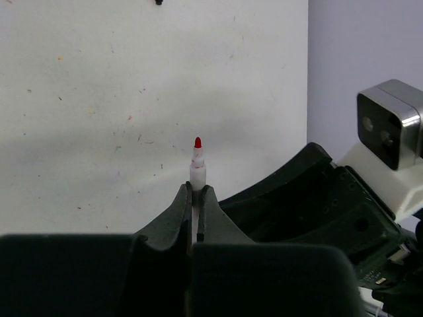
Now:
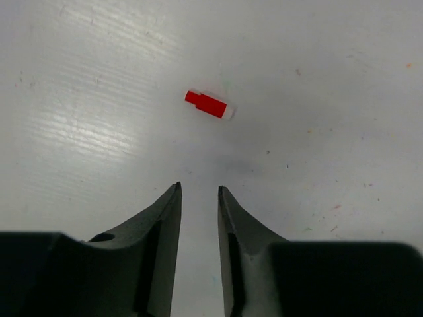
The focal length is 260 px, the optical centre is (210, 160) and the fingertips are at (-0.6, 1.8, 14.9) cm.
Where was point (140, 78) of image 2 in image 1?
out of view
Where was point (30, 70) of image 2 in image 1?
out of view
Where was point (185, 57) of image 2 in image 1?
out of view
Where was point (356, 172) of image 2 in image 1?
[126, 82]
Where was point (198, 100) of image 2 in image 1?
out of view
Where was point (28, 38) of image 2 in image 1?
out of view
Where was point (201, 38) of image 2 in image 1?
out of view
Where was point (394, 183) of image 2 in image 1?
[161, 82]
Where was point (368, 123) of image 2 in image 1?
[109, 36]
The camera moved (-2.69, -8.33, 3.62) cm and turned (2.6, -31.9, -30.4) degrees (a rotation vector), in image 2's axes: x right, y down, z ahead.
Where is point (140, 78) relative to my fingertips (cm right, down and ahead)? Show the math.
In image 1: out of view, so can't triangulate
Depth: about 21.1 cm
Right of the camera = (x - centre x) * depth / focal length = (140 - 210) * 21.1 / 260 = -5.7 cm
Down from the camera = (y - centre y) * depth / focal length = (78 - 160) * 21.1 / 260 = -6.7 cm
From the fingertips = (right, down, depth) - fingertips = (-5.7, -6.7, 21.1) - (-0.6, 1.8, 14.9) = (-5.1, -8.5, 6.2) cm
Between the fingers? no
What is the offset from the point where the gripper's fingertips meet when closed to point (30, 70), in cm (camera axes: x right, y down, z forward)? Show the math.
In image 1: out of view, so can't triangulate
Depth: about 19.9 cm
Right of the camera: about -14.0 cm
Down from the camera: about -7.0 cm
From the fingertips = (right, down, depth) - fingertips = (-14.0, -7.0, 19.9) - (-0.6, 1.8, 14.9) = (-13.4, -8.8, 5.0) cm
Between the fingers? no
